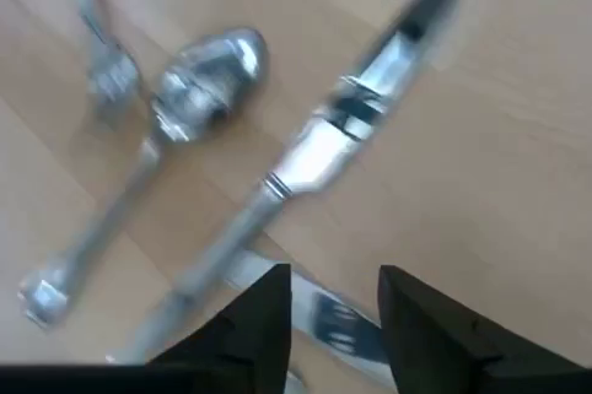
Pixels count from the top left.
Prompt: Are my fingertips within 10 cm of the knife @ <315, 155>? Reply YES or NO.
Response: YES

